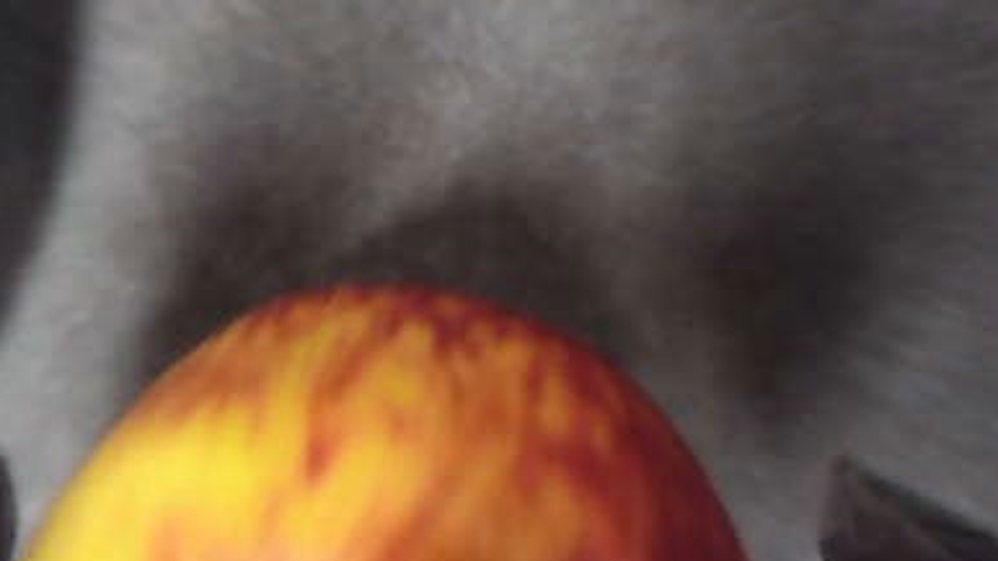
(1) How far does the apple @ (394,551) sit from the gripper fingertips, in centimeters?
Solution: about 5.0 centimeters
